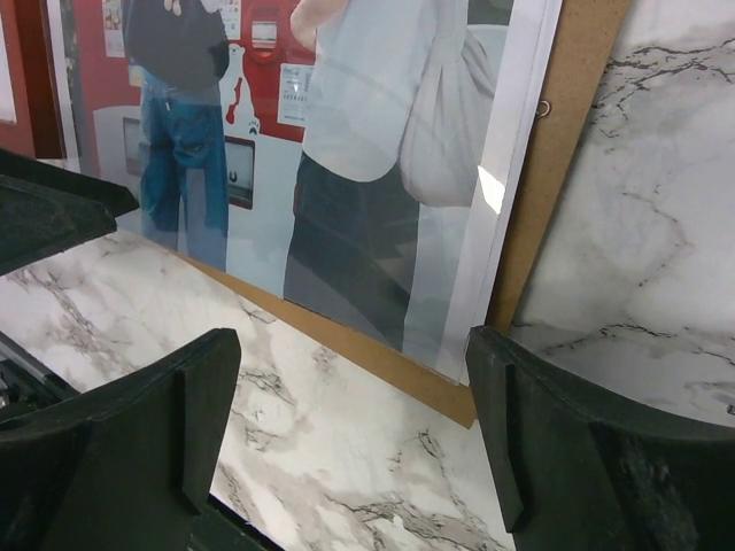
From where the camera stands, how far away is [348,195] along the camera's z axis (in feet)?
0.588

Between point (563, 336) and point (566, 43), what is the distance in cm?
9.0

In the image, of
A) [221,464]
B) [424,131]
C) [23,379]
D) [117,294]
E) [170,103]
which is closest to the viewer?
[424,131]

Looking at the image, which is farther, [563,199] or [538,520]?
[563,199]

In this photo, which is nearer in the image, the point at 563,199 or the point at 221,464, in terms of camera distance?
the point at 563,199

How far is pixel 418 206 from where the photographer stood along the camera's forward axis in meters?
0.163

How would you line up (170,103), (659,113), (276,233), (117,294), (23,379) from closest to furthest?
(659,113)
(276,233)
(170,103)
(117,294)
(23,379)

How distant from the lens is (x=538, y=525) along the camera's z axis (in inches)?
3.46

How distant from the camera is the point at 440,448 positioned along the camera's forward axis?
189 millimetres

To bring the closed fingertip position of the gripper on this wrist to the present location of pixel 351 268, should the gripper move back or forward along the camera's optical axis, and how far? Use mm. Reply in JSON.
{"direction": "forward", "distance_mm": 37}

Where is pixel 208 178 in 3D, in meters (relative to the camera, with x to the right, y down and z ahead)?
(-0.081, -0.050, 0.224)

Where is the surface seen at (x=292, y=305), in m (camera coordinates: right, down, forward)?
(-0.037, 0.013, 0.213)

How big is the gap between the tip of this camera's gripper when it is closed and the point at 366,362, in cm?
5.0

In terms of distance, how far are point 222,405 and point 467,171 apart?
0.107 m

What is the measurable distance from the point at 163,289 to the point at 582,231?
0.240m

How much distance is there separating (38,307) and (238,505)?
0.269 m

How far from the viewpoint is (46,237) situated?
178 millimetres

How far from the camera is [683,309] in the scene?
0.129m

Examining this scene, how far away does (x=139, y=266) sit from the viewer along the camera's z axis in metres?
0.287

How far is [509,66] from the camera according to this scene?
0.138m

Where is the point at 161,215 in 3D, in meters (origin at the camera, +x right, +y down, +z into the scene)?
(-0.118, -0.036, 0.254)

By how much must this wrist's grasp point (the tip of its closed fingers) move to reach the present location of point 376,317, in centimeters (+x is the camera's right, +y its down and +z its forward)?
(0.8, -0.3, 3.6)

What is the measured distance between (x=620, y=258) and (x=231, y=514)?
0.287 meters

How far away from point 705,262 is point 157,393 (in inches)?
5.63

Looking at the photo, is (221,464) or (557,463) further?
(221,464)

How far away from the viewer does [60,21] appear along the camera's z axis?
264 mm

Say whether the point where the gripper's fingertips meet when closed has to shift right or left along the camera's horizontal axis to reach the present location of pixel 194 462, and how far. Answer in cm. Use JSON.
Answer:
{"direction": "left", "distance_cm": 3.7}
